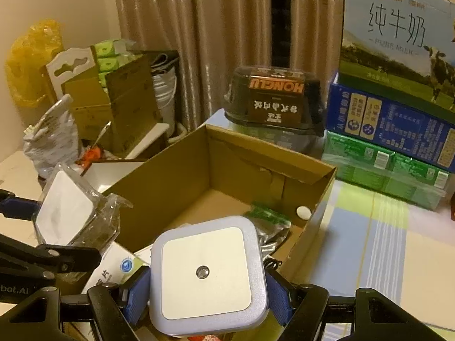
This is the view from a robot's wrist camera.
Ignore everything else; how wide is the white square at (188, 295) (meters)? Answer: 0.042
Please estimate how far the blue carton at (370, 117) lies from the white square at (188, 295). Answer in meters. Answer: 0.437
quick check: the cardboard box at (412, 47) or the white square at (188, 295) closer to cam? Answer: white square
